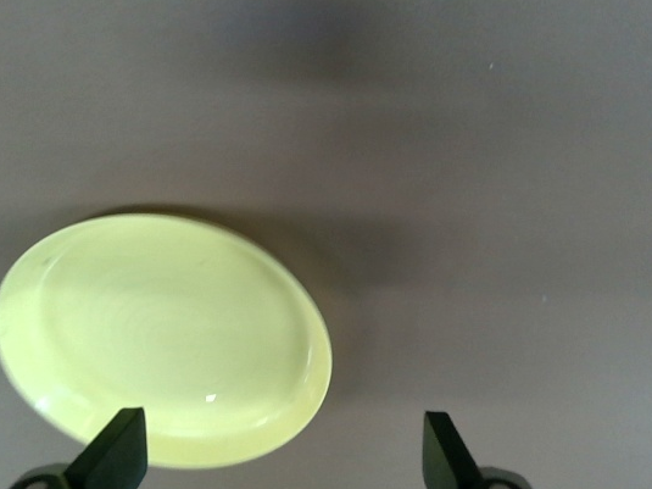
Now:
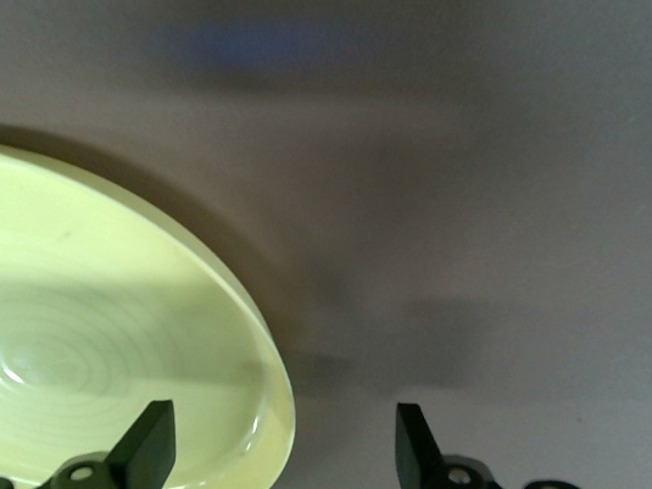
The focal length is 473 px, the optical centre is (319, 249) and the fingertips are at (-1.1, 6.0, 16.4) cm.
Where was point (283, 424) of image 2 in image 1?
[319, 385]
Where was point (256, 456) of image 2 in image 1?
[298, 406]
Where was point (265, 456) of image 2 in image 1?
[304, 406]
